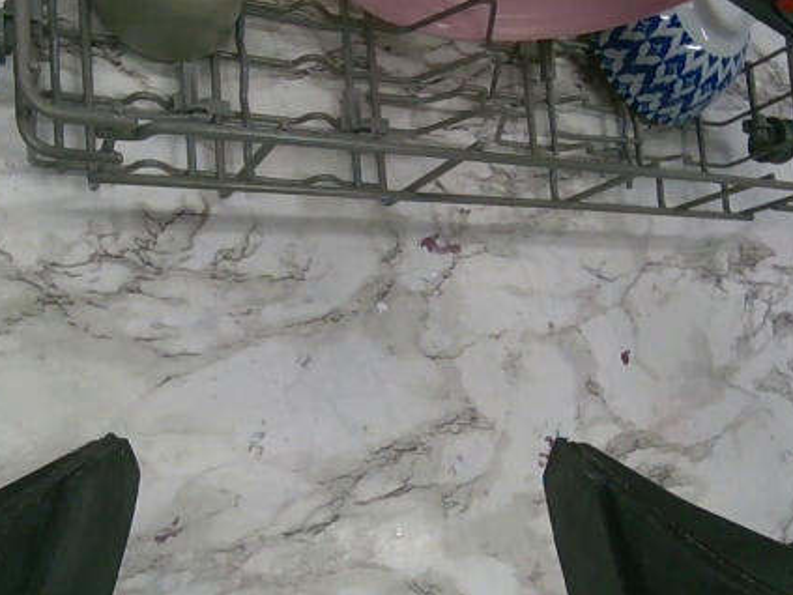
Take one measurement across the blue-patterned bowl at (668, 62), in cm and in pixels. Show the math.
True size ≈ 8.3 cm
Edges: (616, 88), (749, 39)
Size in pixels = √((749 − 616)² + (88 − 39)²) = 142 px
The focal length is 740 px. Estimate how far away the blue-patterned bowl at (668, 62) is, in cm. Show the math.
Depth = focal length × true size ÷ size in pixels = 740 × 8.3 ÷ 142 = 43.3 cm
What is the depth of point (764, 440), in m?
0.51
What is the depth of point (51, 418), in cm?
31.2
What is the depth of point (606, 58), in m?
0.44
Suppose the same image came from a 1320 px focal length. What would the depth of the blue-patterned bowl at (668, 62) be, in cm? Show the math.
Depth = focal length × true size ÷ size in pixels = 1320 × 8.3 ÷ 142 = 77.2 cm
